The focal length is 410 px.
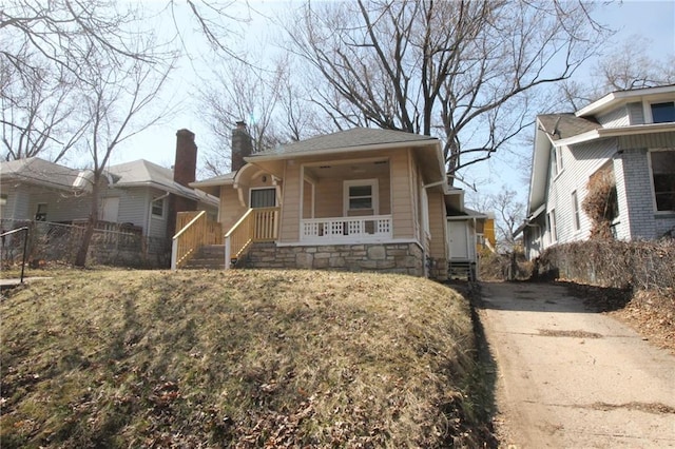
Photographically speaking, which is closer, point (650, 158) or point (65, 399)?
point (65, 399)

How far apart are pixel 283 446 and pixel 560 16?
224 inches

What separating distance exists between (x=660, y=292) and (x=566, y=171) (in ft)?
35.1

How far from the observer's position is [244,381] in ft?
12.4

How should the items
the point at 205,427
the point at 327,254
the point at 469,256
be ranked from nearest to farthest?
the point at 205,427, the point at 327,254, the point at 469,256

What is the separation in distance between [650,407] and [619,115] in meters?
12.0

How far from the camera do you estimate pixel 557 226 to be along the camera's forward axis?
1762 centimetres

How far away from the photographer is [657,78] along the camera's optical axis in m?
24.7

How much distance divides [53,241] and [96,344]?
10.8 metres

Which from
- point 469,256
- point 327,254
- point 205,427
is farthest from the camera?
point 469,256

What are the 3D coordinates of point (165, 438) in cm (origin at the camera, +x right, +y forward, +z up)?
(-140, 331, -174)

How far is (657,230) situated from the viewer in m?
10.7

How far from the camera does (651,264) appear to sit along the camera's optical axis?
270 inches

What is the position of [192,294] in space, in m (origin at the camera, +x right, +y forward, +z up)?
(-2.08, 5.86, -1.01)

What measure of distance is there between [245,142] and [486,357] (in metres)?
16.0

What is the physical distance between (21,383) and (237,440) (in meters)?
2.59

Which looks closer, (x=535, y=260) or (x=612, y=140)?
(x=612, y=140)

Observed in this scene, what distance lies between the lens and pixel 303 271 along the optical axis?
8672mm

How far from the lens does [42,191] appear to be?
63.1 feet

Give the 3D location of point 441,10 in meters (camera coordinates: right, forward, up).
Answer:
(3.91, 15.35, 8.08)

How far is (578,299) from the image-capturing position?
29.4 feet

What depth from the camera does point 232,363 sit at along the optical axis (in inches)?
159
